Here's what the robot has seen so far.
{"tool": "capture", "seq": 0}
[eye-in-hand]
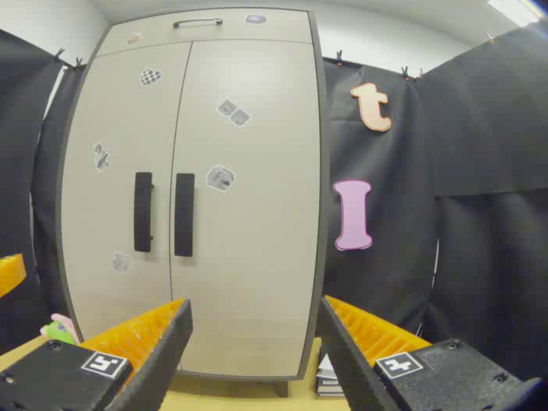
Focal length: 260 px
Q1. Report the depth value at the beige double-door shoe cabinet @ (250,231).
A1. It's about 40.6 cm away.

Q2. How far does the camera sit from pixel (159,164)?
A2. Somewhere near 39.3 cm.

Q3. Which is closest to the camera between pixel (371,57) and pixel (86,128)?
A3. pixel (86,128)

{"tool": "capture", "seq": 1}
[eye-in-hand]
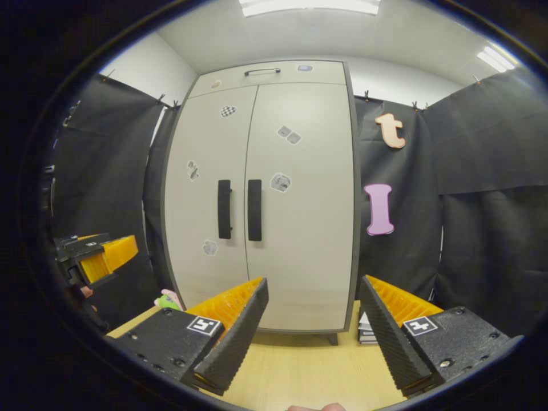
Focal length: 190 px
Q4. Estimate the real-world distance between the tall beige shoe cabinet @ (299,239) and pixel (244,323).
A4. About 32.4 cm, straight-line.

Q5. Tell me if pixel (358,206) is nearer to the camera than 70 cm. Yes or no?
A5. Yes

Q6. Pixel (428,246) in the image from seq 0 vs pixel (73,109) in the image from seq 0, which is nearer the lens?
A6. Pixel (73,109) in the image from seq 0 is nearer the lens.

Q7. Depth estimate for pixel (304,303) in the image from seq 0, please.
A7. 41.7 cm or so.

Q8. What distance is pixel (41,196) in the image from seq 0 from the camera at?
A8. Looks like 71.3 cm.

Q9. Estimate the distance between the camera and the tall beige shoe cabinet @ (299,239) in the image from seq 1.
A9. The depth is 40.3 cm.

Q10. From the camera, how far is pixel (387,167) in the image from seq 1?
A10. That's 87.3 cm.

